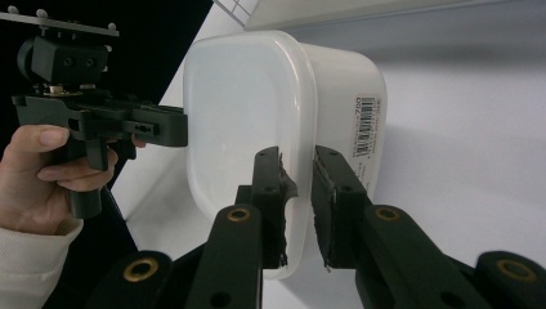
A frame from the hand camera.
- Does the container located at (x=238, y=110) appear deeper in the image than the point at (x=40, y=102)? (yes/no)
= no
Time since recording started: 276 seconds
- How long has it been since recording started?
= 276 seconds
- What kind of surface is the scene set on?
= It is set on a plain, smooth white surface.
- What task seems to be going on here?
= Gripping a container's lid edge
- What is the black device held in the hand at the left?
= A hand-held gripper
